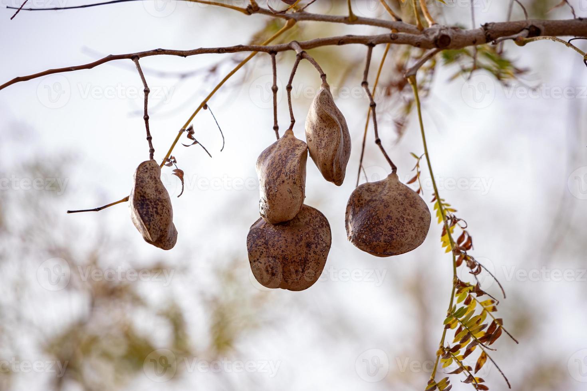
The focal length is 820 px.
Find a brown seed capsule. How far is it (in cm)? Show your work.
Location: (328, 137)
Edges: (322, 83), (335, 184)
Apparent size = √((335 − 322)² + (184 − 83)²) = 102 px
Real size ≈ 6.1 cm
Depth = focal length × real size ÷ apparent size = 820 × 6.1 ÷ 102 = 49.0 cm
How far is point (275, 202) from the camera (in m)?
0.480
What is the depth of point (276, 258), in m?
0.499
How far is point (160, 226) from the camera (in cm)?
48.0
